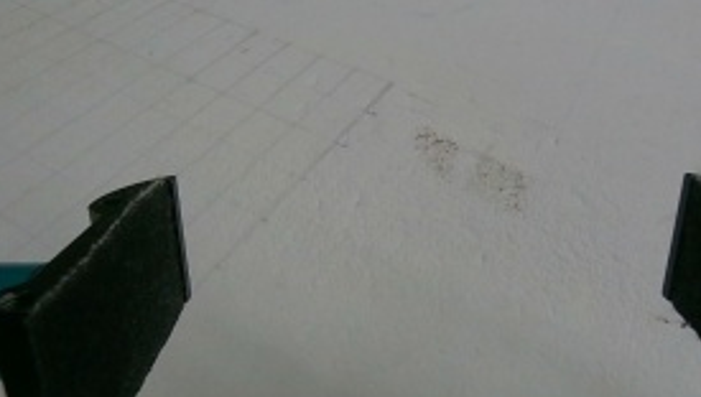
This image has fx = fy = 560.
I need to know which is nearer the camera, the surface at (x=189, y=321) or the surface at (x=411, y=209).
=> The surface at (x=189, y=321), it seems.
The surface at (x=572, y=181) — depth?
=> The depth is 21.0 cm.
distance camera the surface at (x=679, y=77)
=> It's about 25.9 cm away.
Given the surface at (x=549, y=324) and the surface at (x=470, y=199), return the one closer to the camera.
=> The surface at (x=549, y=324) sits closer.
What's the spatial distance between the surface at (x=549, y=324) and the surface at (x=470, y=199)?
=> Straight line: 5.4 cm.
